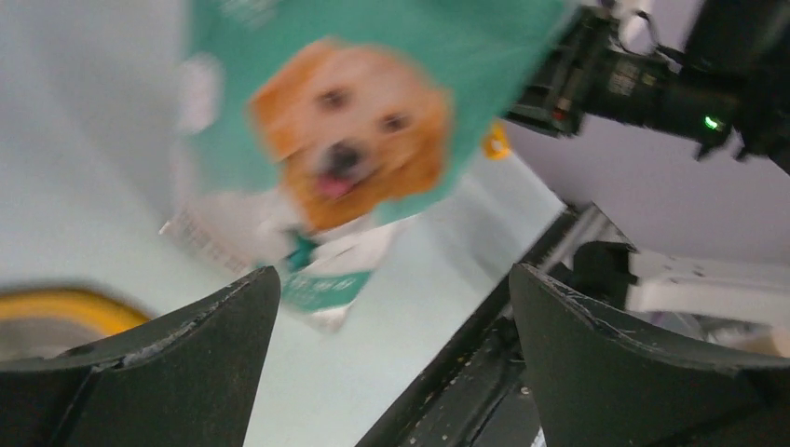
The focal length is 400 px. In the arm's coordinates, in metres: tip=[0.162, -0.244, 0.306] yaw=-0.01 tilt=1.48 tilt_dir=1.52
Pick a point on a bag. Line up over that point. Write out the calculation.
Bag: pixel (347, 93)
Where the gripper would land: (273, 408)
Gap right in the picture ≈ -0.022 m, ignoring height (the point only appears right of the landing spot because of the viewpoint)
Gap up in the picture ≈ 0.108 m
Picture right, in the arm's axes = (cos(yaw), sin(yaw)) = (cos(-0.01), sin(-0.01)) = (1.000, -0.010)
Picture up, in the arm's axes = (-sin(yaw), cos(yaw)) = (0.010, 1.000)
Move = gap right × picture right + gap up × picture up = -0.022 × (1.000, -0.010) + 0.108 × (0.010, 1.000) = (-0.021, 0.108) m
New position = tip + move = (0.162, -0.244) + (-0.021, 0.108) = (0.141, -0.136) m
Distance to move = √((-0.021)² + 0.108²) = 0.110 m
Lined up before moving (within 0.02 m)? 0.110 ≥ 0.02, so no
